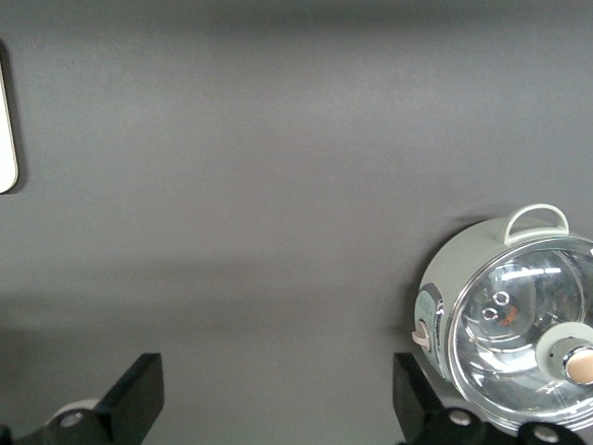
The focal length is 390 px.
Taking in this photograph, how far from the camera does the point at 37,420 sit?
0.628 meters

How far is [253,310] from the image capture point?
0.585m

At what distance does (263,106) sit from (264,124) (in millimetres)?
24

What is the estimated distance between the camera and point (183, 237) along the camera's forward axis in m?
0.568

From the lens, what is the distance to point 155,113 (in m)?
0.538

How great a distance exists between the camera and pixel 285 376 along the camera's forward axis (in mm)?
603

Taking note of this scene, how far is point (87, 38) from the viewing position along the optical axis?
52.3cm

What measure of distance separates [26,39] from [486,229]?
657 mm

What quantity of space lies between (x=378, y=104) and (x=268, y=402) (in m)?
0.476

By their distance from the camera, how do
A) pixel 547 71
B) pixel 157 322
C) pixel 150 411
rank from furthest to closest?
1. pixel 157 322
2. pixel 547 71
3. pixel 150 411

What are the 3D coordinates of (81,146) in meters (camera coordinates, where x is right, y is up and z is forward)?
(-0.301, 0.106, 0.549)

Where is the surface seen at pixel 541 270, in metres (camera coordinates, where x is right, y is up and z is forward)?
(0.299, -0.059, 0.475)

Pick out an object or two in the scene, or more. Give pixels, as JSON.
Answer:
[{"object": "glass lid", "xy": [527, 328]}]

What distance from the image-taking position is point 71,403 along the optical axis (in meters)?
0.621

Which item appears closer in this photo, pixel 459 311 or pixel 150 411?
pixel 150 411

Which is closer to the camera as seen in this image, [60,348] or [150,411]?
[150,411]

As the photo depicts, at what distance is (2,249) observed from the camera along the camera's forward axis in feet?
1.898

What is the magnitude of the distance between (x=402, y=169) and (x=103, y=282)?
467 mm
